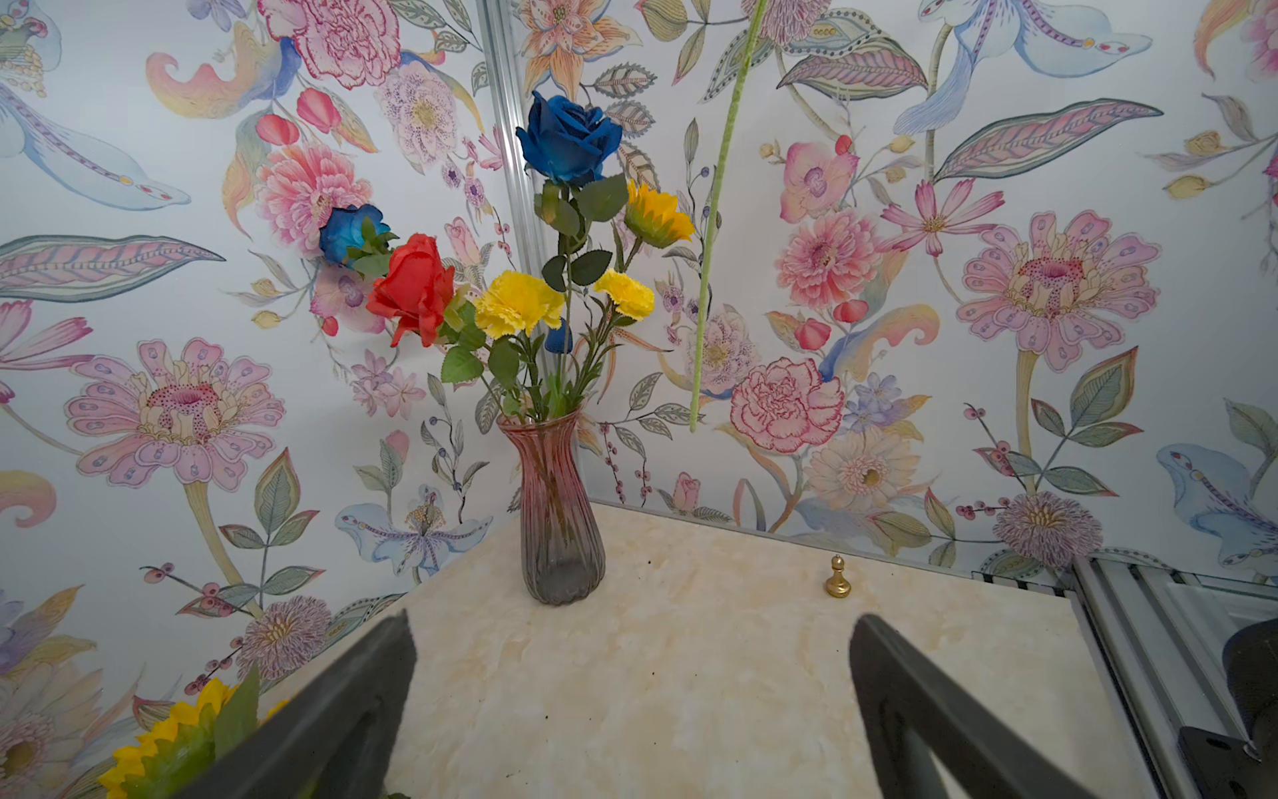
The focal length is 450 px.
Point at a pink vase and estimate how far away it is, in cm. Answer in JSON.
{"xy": [556, 511], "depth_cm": 51.7}
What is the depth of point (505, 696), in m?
0.425
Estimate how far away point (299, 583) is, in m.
0.518
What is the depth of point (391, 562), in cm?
60.8
